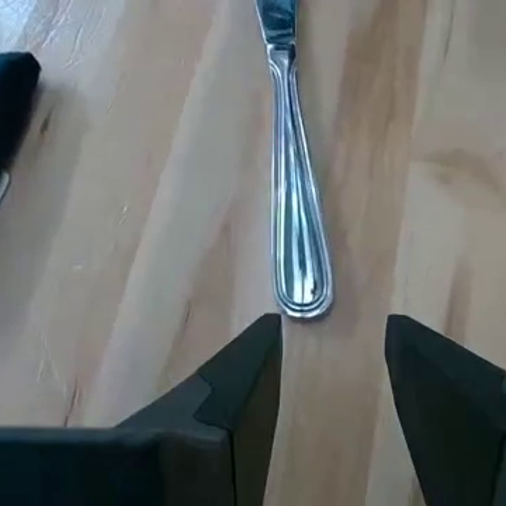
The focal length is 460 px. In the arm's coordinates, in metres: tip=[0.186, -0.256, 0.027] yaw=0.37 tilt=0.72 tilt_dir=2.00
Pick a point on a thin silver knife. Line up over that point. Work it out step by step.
Thin silver knife: at (301, 255)
Going straight down, the gripper lands at: (328, 361)
Offset right in the image: about -0.009 m
Offset up in the image: about 0.036 m
Image right, in the arm's axes = (cos(yaw), sin(yaw)) = (cos(0.37), sin(0.37)) = (0.932, 0.362)
Image up, in the arm's axes = (-sin(yaw), cos(yaw)) = (-0.362, 0.932)
Move = offset right * image right + offset up * image up = -0.009 * (0.932, 0.362) + 0.036 * (-0.362, 0.932) = (-0.021, 0.030) m
Goal = tip + move = (0.186, -0.256) + (-0.021, 0.030) = (0.165, -0.226) m
Length of the move = sqrt((-0.021)^2 + 0.030^2) = 0.037 m
Lined up already (within 0.02 m)? 0.037 >= 0.02, so no
